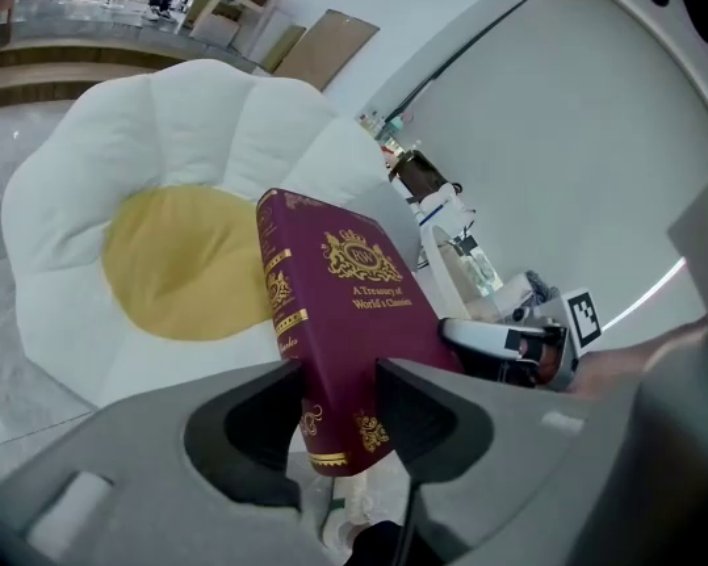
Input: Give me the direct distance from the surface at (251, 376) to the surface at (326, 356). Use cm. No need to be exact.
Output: Roughly 4 centimetres in a straight line.
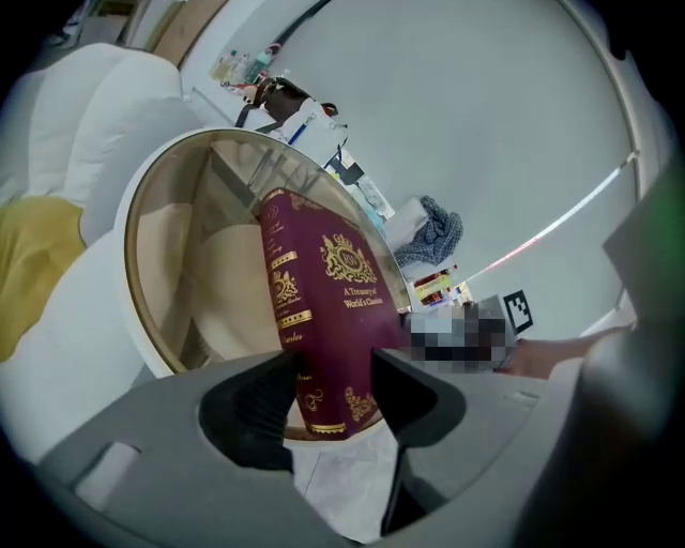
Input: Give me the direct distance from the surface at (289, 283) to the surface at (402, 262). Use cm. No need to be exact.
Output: Roughly 64 centimetres in a straight line.
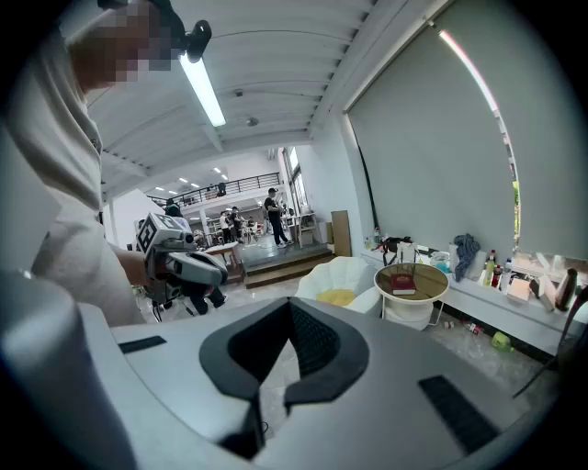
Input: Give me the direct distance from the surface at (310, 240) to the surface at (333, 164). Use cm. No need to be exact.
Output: Roughly 208 centimetres in a straight line.
